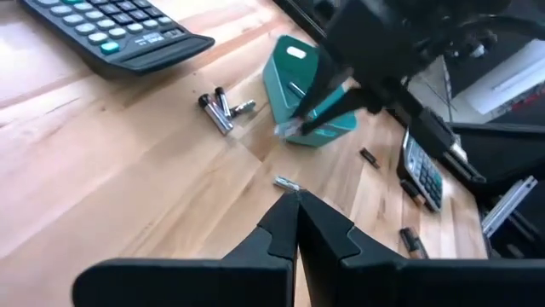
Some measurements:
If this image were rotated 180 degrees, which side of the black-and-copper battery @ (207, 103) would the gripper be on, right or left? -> left
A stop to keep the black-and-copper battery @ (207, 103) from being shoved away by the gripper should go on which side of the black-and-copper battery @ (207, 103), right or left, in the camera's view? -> left
